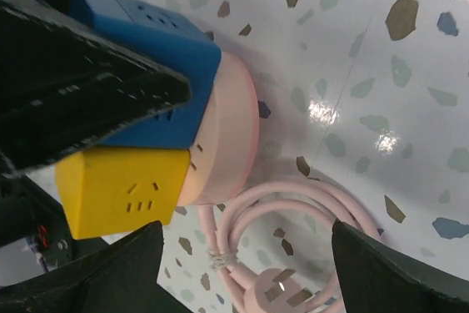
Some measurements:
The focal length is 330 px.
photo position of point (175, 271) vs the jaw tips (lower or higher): Lower.
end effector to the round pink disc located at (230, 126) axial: 55 mm.
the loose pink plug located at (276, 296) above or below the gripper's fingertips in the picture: Below.
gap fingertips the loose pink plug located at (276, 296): 73 mm.
